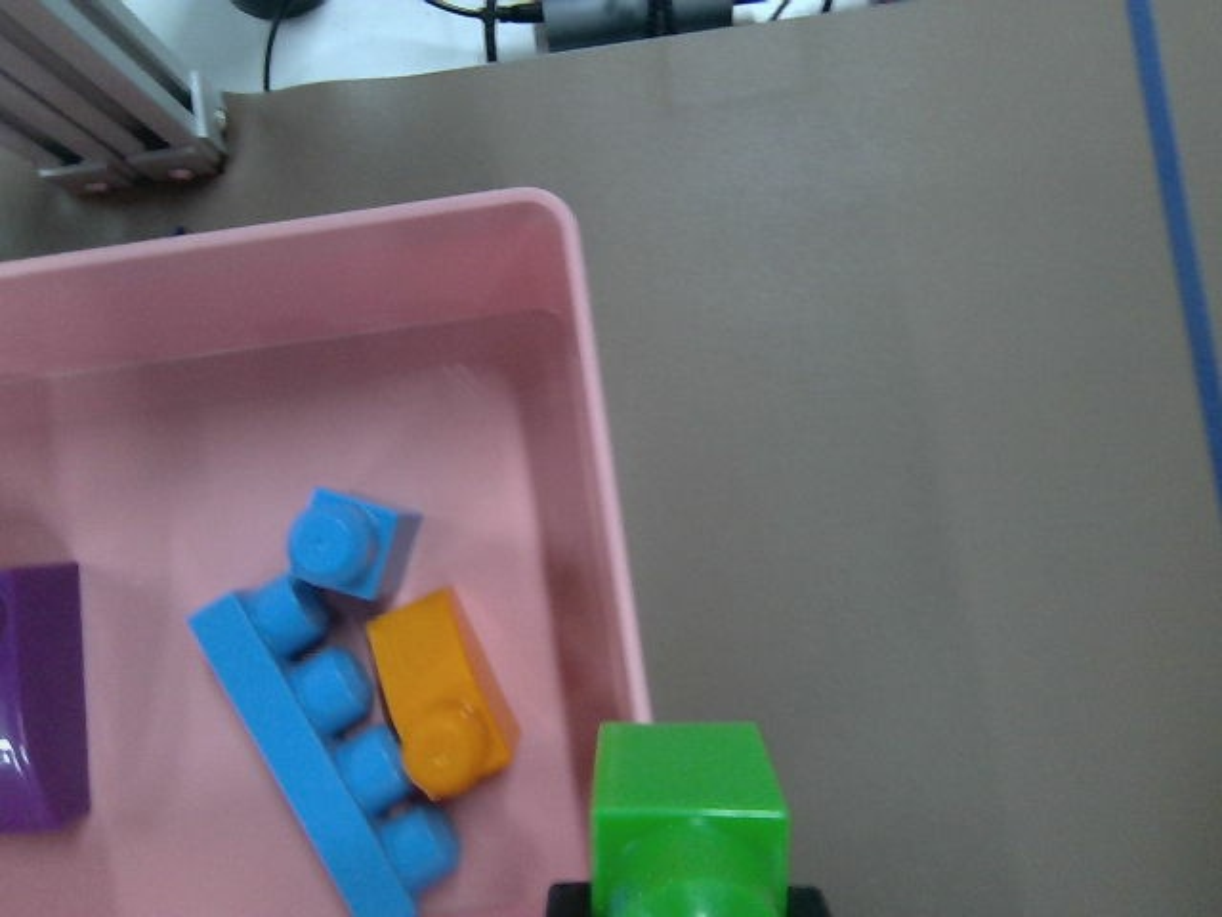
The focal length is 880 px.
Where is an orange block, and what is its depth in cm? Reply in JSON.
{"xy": [451, 717], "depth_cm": 29.5}
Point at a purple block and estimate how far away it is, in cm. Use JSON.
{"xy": [44, 759], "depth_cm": 31.4}
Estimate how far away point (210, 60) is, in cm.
47.5
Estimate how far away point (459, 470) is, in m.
0.347
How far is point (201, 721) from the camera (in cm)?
34.2
